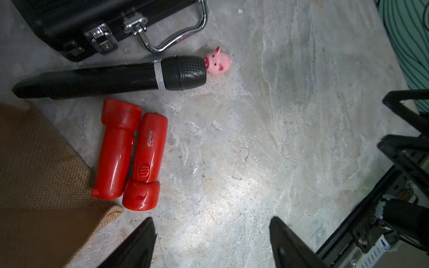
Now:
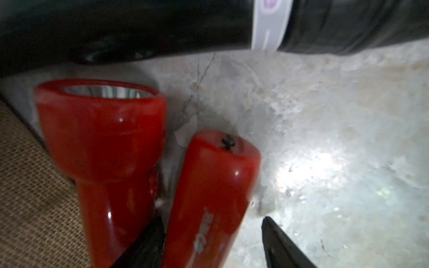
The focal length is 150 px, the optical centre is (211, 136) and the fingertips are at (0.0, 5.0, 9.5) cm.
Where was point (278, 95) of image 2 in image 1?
[173, 104]
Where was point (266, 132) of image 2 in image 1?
[171, 117]
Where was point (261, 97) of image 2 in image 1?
[167, 104]
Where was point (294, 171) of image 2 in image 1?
[184, 130]
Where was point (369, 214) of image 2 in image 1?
[213, 143]
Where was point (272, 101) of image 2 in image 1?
[171, 106]
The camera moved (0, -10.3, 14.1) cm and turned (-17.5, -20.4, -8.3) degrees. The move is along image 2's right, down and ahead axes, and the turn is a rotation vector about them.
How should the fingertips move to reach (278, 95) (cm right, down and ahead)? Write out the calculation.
In image 1: (173, 104)
Lens distortion: small
With the camera's turn undone = (173, 104) rotated by (17.5, 20.4, 8.3) degrees = (235, 50)
Disparity in y = 50 - 95 = -45 px
Pixels from centre = 50 - 136 = -86 px
Depth = (focal length · move down - pixels from centre · move ahead) / disparity = (150 · (-10.3) - (-86) · 14.1) / (-45) = (-1545 - (-1212.6)) / (-45) = -332.4 / (-45) = 7.4 cm
Right of the camera = (x - centre x) · depth / focal length = (278 - 211) · 7.4 / 150 = 3.3 cm
Down from the camera = (y - centre y) · depth / focal length = (95 - 136) · 7.4 / 150 = -2.0 cm
From the fingertips = (right, down, depth) - fingertips = (3.3, -2.0, 7.4) - (0.0, 5.0, 9.5) = (3.3, -7.0, -2.1) cm
If I closed now, would that point be between the fingertips? no
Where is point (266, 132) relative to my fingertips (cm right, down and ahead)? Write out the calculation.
In image 1: (171, 117)
Lens distortion: small
With the camera's turn undone = (171, 117) rotated by (17.5, 20.4, 8.3) degrees = (231, 66)
Disparity in y = 66 - 132 = -66 px
Pixels from centre = 66 - 136 = -70 px
Depth = (focal length · move down - pixels from centre · move ahead) / disparity = (150 · (-10.3) - (-70) · 14.1) / (-66) = (-1545 - (-987)) / (-66) = -558 / (-66) = 8.5 cm
Right of the camera = (x - centre x) · depth / focal length = (266 - 211) · 8.5 / 150 = 3.1 cm
Down from the camera = (y - centre y) · depth / focal length = (132 - 136) · 8.5 / 150 = -0.2 cm
From the fingertips = (right, down, depth) - fingertips = (3.1, -0.2, 8.5) - (0.0, 5.0, 9.5) = (3.1, -5.2, -1.0) cm
If I closed now, would that point be between the fingertips? no
